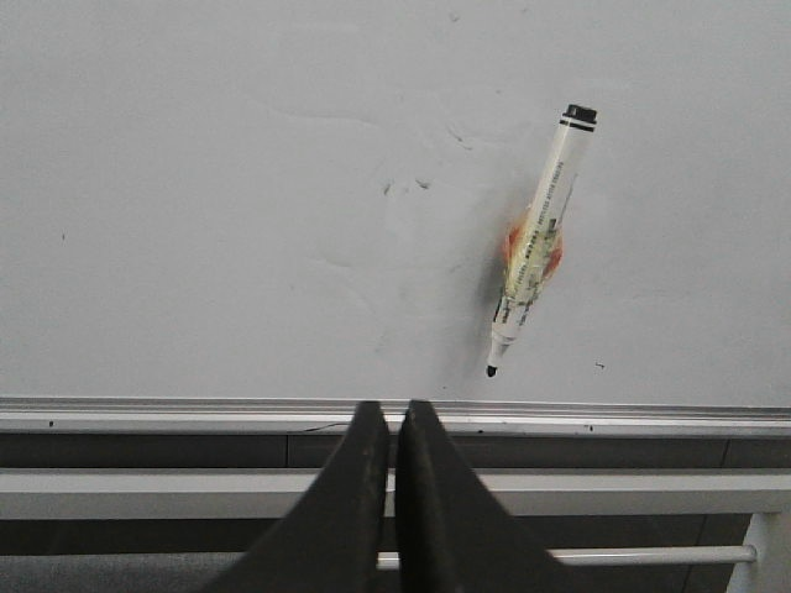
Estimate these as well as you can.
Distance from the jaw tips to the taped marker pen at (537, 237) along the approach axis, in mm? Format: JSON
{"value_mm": 168}
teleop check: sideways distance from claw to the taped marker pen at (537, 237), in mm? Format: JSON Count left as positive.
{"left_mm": -67}
